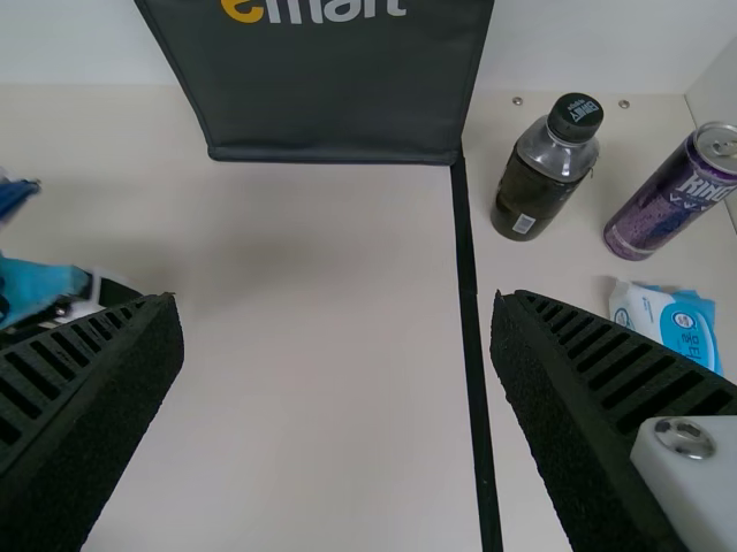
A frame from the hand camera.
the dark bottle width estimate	0.069 m
